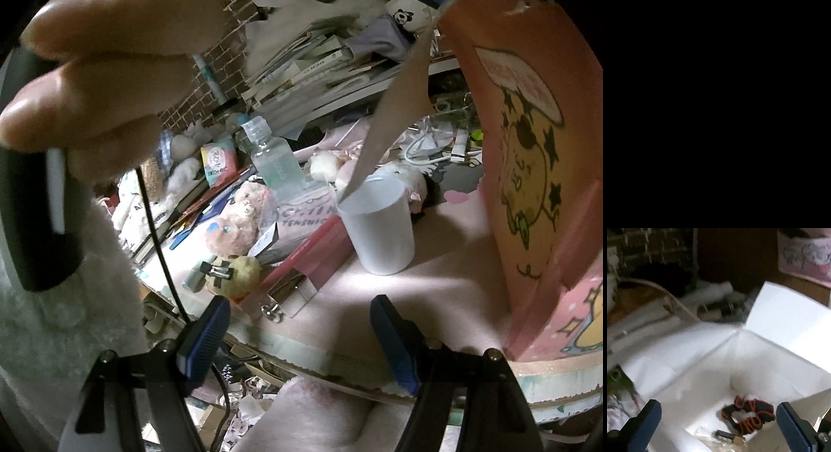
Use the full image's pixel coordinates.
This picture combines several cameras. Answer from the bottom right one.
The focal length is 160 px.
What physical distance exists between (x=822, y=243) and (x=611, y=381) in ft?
1.80

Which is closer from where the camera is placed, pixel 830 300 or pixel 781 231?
pixel 830 300

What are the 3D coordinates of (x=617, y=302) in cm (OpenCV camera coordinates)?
(-20.8, -8.4, 27.5)

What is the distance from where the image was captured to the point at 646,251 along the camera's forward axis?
19.43 inches

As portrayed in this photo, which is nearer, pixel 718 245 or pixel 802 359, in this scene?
pixel 802 359

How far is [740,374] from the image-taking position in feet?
0.84

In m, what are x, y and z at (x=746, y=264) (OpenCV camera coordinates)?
(0.090, -0.253, 0.484)

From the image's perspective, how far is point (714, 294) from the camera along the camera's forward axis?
1.425 feet

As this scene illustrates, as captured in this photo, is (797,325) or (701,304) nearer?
(797,325)

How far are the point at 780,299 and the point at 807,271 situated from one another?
24.7cm

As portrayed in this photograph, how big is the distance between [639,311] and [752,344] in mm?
200

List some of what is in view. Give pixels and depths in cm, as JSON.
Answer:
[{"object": "scrunchie", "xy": [748, 415], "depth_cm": 24.9}, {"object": "white box", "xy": [743, 364], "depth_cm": 24.2}]

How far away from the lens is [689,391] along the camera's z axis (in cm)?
17.8

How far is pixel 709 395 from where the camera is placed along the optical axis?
0.23 metres

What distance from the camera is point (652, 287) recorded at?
0.32 metres

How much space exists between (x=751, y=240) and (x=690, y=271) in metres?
0.34

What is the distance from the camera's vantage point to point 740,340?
0.718 ft

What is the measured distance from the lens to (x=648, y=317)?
0.27m
